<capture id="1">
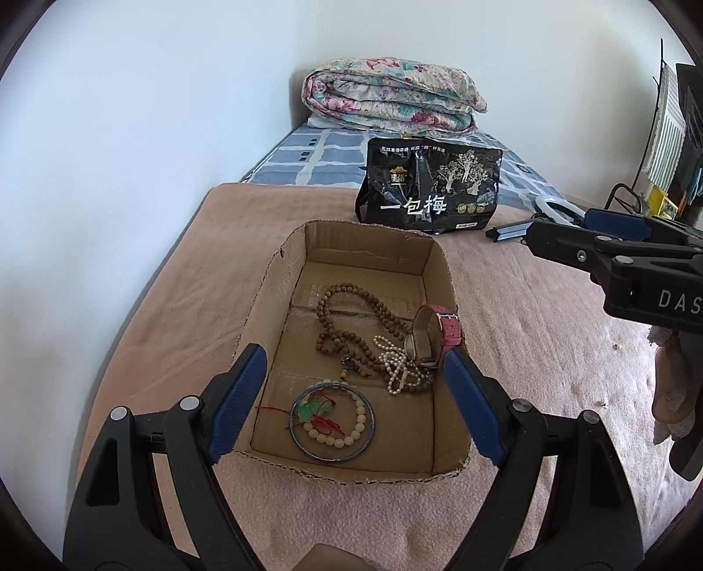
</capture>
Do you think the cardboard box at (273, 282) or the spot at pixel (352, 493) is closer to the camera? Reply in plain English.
It looks like the spot at pixel (352, 493) is nearer.
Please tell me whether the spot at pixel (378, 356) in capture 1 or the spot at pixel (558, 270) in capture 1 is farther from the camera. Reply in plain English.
Looks like the spot at pixel (558, 270) in capture 1.
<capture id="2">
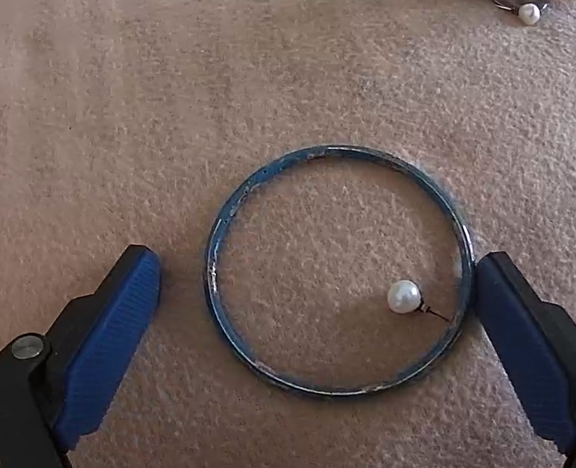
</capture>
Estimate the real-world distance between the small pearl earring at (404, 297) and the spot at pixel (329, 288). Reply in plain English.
Just about 1.9 centimeters.
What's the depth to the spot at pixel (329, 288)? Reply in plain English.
11.7 centimeters from the camera.
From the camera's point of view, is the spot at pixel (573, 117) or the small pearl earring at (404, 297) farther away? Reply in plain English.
The spot at pixel (573, 117) is more distant.
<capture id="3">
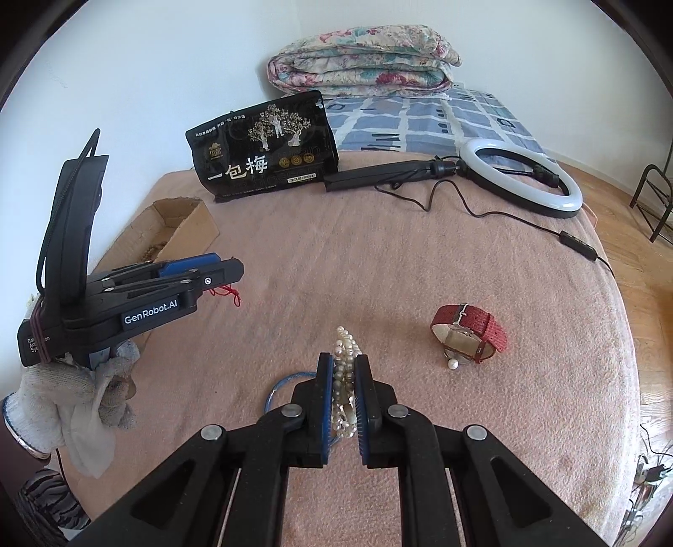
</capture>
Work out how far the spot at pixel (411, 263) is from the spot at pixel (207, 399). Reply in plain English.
Around 25.1 centimeters, point to point.
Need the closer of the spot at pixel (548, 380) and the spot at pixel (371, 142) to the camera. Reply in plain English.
The spot at pixel (548, 380), I think.
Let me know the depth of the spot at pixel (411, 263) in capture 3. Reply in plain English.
27.1 centimeters, roughly.
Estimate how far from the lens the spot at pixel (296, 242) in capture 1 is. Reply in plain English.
Roughly 31.0 centimeters from the viewpoint.
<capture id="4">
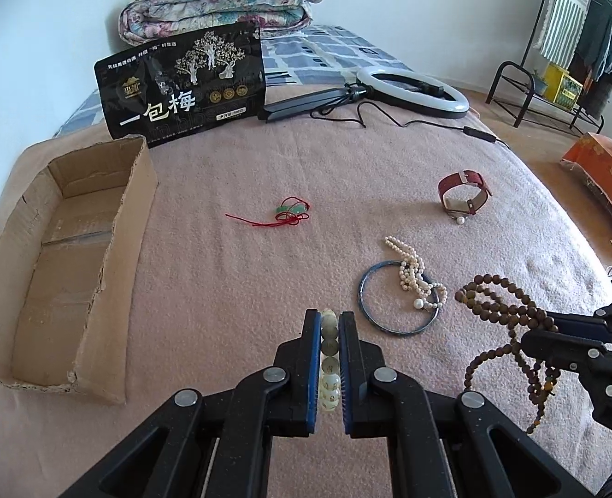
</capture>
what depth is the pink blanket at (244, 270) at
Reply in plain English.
That's 23.5 centimeters.
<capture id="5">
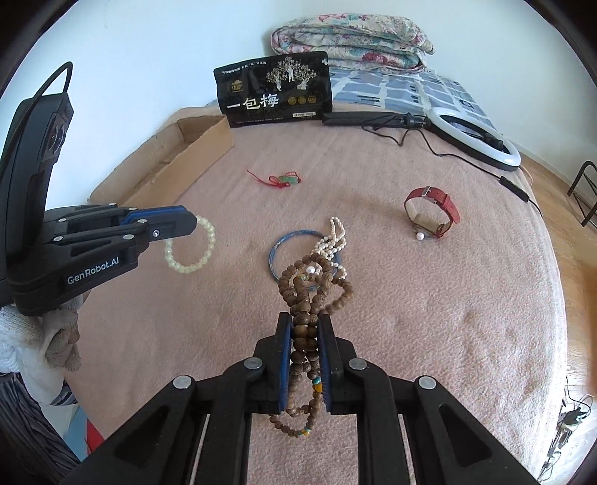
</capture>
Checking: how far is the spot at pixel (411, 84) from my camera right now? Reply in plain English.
The spot at pixel (411, 84) sits about 64.4 centimeters away.
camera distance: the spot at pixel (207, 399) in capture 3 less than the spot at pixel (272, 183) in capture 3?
Yes
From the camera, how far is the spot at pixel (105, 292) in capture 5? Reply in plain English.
The depth is 23.4 centimeters.
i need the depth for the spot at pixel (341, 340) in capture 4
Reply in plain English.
The spot at pixel (341, 340) in capture 4 sits about 9.8 centimeters away.
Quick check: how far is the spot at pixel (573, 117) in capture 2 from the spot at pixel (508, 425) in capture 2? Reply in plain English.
About 10.4 centimeters, straight-line.
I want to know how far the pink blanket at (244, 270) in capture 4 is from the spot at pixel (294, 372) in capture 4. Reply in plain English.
I get 16.1 centimeters.
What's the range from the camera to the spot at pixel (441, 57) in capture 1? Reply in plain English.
About 106.2 centimeters.
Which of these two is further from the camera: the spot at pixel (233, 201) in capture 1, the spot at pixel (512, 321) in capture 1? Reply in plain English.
The spot at pixel (233, 201) in capture 1, by depth.
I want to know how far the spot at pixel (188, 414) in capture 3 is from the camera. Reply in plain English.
Roughly 20.1 centimeters from the viewpoint.
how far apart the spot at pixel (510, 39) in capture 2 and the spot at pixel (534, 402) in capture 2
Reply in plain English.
Estimated: 13.4 centimeters.
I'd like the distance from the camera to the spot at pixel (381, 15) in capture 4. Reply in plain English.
Somewhere near 118.0 centimeters.
